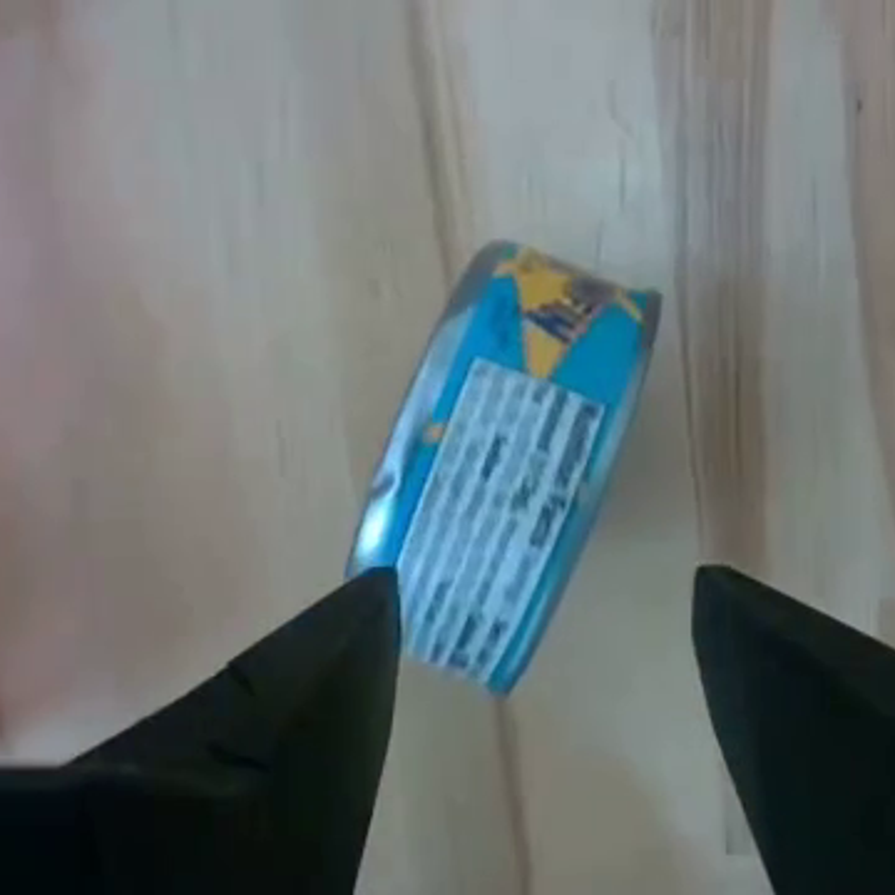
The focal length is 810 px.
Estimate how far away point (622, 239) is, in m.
0.197
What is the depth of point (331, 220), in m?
0.201
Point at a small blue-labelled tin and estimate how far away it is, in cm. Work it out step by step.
Pixel: (510, 473)
Edge pixels: (420, 661), (574, 267)
Span in the image = √((574 − 420)² + (661 − 267)²) = 423 px
Real span ≈ 7.0 cm
Depth = focal length × real span ÷ span in the image = 810 × 7.0 ÷ 423 = 13.4 cm
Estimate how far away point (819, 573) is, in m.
0.206
